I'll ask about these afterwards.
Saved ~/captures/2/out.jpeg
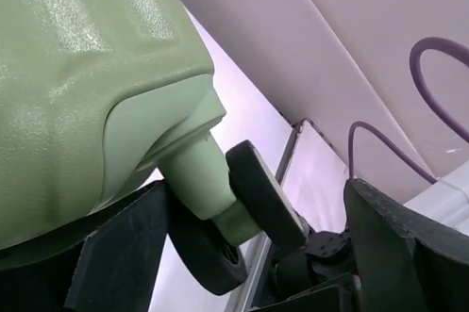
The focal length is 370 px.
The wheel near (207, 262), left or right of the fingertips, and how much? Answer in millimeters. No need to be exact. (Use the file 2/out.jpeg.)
Left 21 mm.
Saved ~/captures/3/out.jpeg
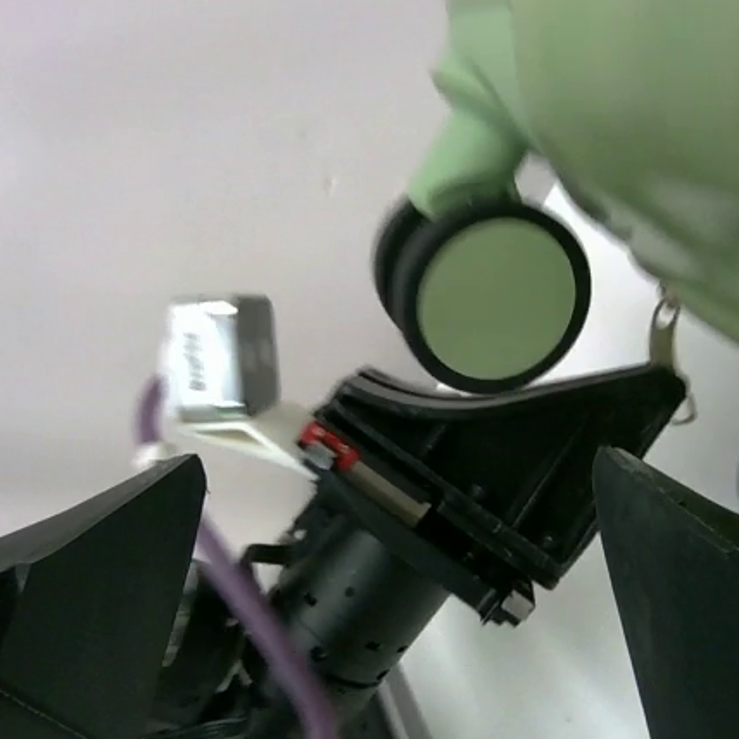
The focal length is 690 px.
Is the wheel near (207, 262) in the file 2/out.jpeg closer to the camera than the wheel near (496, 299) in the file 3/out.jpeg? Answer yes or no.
Yes.
